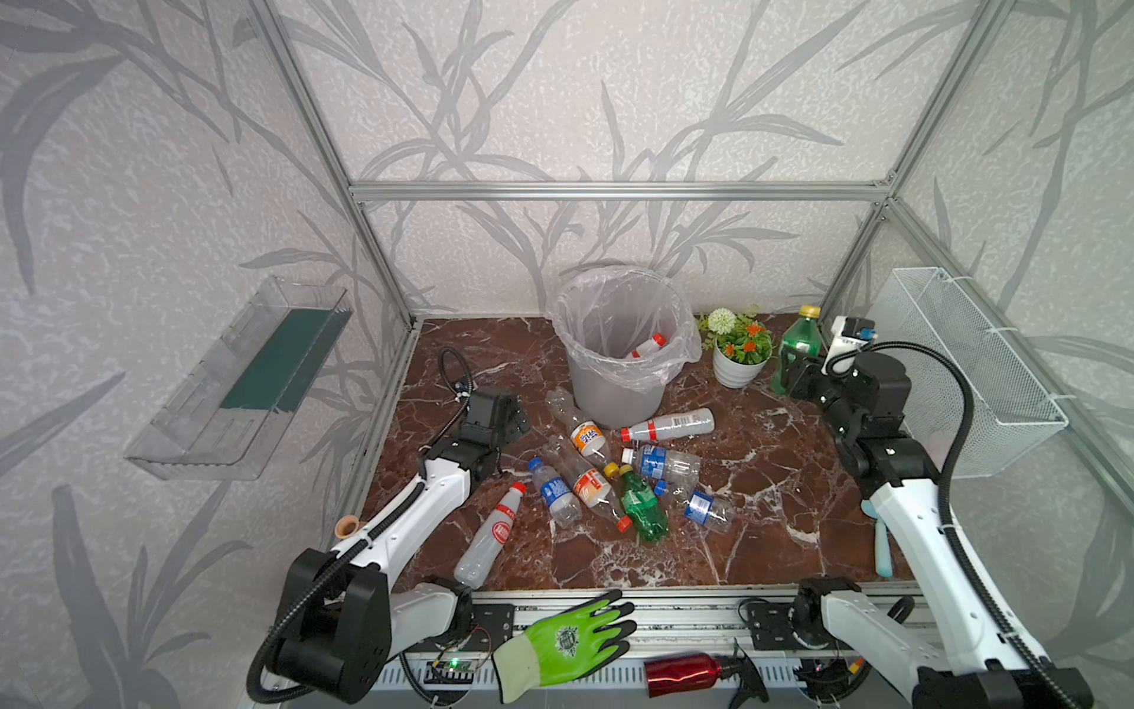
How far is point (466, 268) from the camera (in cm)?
114.7
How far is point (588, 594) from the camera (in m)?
0.800
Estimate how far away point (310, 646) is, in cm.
41.3
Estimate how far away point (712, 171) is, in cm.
95.4
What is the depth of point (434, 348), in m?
1.167
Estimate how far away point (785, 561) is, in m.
0.824
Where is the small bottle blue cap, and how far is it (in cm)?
(557, 495), 85.4 cm
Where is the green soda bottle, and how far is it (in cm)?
(640, 500), 86.2 cm
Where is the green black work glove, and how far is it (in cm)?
(590, 634), 73.2 cm
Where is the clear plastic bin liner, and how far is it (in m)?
(630, 328), 1.023 m
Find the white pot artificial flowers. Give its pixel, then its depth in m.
(743, 345), 0.973 m
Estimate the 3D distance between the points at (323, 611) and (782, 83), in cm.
106.9
